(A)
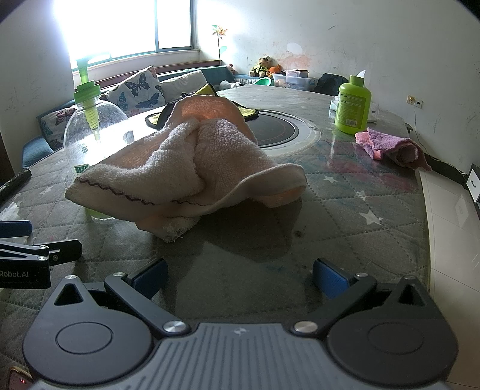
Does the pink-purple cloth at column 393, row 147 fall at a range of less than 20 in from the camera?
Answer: yes
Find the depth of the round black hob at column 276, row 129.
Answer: around 16.2 in
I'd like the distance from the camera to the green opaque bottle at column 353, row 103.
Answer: around 13.9 in
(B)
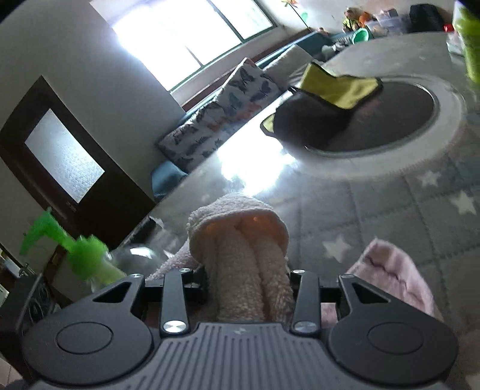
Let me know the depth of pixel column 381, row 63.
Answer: around 14.4 in
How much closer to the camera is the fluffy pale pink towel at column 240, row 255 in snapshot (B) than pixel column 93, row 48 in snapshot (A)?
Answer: 63.0 in
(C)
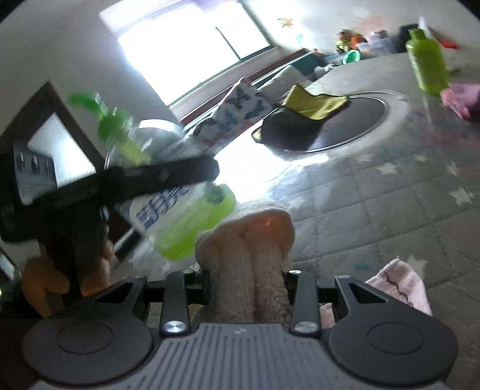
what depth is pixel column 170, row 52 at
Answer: around 91.8 in
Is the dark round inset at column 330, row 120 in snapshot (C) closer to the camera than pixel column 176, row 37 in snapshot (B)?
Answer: yes
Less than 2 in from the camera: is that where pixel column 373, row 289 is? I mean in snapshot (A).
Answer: no
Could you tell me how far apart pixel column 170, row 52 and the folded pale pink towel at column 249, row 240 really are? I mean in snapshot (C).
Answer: around 124.8 in
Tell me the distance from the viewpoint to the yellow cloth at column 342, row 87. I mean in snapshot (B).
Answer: around 14.7 in
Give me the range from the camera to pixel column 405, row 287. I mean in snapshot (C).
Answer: around 3.6 in
